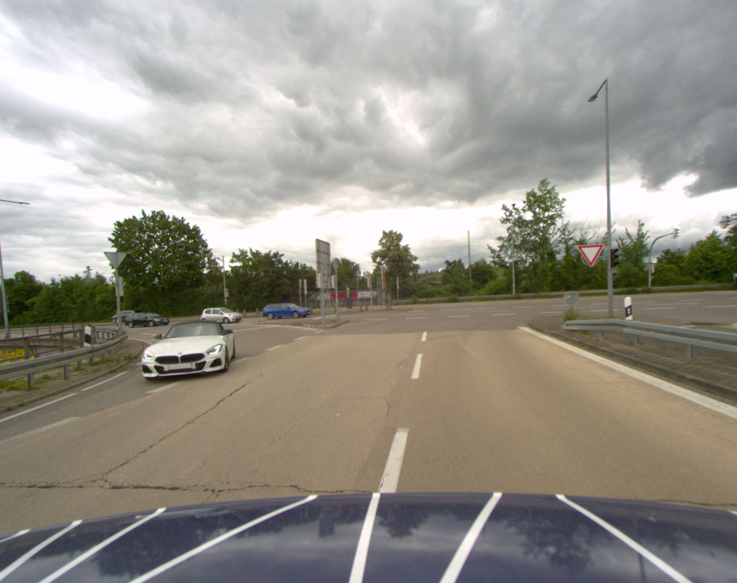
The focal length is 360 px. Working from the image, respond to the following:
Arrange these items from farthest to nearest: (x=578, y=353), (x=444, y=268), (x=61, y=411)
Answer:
(x=444, y=268) > (x=578, y=353) > (x=61, y=411)

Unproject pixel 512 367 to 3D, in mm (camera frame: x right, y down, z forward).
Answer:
(3349, 1765, 8128)

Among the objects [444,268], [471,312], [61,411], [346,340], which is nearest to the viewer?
[61,411]

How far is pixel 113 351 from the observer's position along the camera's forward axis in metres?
12.4

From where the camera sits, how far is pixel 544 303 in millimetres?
31527

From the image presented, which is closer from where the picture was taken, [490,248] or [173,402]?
[173,402]

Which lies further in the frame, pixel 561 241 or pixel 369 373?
pixel 561 241

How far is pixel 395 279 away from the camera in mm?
48729

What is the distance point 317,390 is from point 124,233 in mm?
57137

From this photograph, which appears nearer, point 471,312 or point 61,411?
point 61,411

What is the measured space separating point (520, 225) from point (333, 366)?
4294 centimetres

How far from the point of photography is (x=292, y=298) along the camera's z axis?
59917 mm

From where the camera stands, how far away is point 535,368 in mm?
7878

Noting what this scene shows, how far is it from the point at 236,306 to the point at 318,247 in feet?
110

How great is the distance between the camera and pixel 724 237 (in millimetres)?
40239

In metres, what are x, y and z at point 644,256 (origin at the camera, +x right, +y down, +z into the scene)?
(32.60, -4.04, 41.74)

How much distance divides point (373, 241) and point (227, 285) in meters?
22.8

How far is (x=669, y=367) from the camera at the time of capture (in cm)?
680

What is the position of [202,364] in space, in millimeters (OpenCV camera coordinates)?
(-3835, 1709, 8284)

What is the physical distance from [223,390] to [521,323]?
1466cm

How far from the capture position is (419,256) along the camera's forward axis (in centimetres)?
4949

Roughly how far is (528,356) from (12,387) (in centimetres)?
1242

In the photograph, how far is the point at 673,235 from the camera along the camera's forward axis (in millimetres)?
36627
